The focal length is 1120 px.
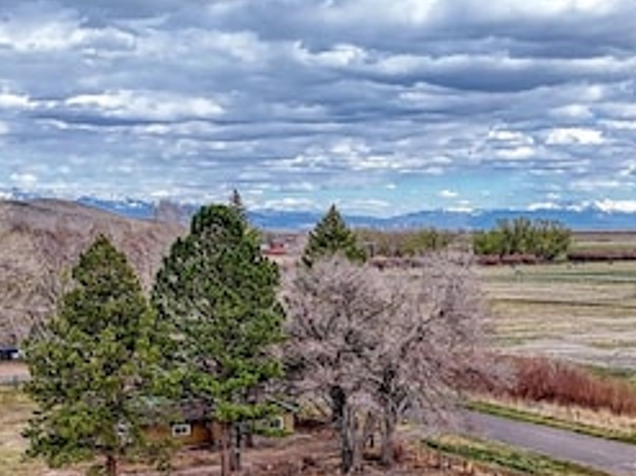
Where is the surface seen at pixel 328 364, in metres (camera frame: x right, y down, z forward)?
(0.42, 4.98, 43.98)

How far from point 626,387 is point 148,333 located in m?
34.1

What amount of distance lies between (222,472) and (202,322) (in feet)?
18.7

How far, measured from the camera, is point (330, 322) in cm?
4444

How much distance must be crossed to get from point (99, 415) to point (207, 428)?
1372cm

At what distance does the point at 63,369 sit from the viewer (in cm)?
3803

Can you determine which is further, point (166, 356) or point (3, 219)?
point (3, 219)

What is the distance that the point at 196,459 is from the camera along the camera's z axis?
47.2 m

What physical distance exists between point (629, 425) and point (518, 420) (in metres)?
5.99

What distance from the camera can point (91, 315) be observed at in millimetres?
38845

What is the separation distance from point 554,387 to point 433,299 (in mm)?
18853

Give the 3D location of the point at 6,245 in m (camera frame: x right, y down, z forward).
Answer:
(-14.14, 0.44, 52.93)

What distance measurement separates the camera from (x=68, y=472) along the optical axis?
148ft

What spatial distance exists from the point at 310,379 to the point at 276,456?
5.45 m

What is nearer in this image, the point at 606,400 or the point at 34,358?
the point at 34,358

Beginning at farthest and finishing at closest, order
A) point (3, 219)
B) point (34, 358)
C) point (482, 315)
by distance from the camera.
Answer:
point (3, 219), point (482, 315), point (34, 358)

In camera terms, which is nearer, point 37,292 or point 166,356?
point 166,356

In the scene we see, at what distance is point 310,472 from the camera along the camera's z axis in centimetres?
4386

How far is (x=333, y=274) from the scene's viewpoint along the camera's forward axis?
1777 inches

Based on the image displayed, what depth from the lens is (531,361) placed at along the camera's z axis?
6606cm

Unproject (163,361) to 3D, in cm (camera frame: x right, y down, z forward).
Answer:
(-576, 467, 4253)

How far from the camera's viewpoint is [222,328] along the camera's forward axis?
1652 inches

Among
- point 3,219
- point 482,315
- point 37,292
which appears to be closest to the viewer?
point 482,315
